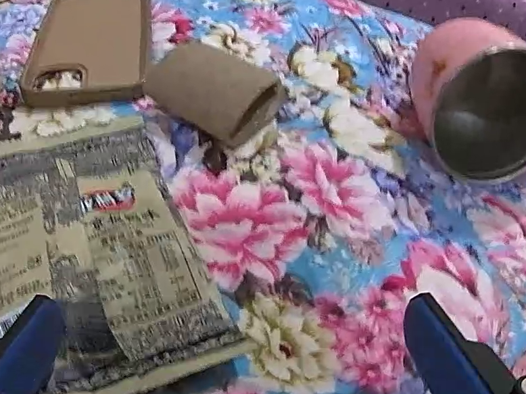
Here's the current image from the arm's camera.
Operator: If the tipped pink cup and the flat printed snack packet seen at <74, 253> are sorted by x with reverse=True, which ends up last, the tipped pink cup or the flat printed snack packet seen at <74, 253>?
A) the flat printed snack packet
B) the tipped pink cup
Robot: A)
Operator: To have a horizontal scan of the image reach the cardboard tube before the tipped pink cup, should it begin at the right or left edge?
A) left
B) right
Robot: A)
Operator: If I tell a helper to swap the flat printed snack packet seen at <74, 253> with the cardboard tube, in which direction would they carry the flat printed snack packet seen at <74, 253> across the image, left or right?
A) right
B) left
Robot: A)
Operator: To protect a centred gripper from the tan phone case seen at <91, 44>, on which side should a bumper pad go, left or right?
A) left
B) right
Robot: A)
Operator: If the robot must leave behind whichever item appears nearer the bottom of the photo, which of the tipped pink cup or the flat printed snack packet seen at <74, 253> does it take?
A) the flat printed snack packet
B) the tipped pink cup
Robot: B)
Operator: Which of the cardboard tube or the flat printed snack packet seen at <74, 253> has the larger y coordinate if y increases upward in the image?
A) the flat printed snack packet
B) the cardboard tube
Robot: B)
